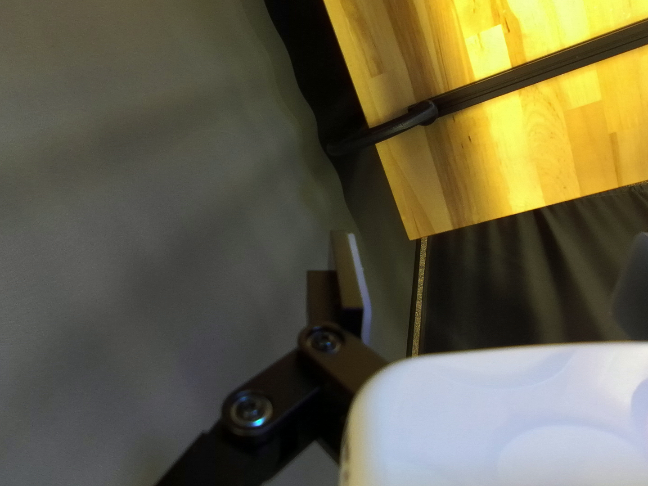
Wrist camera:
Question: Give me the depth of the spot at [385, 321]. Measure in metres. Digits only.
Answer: 0.630

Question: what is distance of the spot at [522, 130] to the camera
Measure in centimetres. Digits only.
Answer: 54.2

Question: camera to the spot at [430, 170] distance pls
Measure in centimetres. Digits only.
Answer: 58.3

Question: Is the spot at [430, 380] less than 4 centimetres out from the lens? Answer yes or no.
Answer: no

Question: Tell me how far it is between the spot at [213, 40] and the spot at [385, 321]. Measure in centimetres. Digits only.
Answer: 39.7

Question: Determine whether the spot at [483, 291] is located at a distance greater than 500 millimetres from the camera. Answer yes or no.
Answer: yes

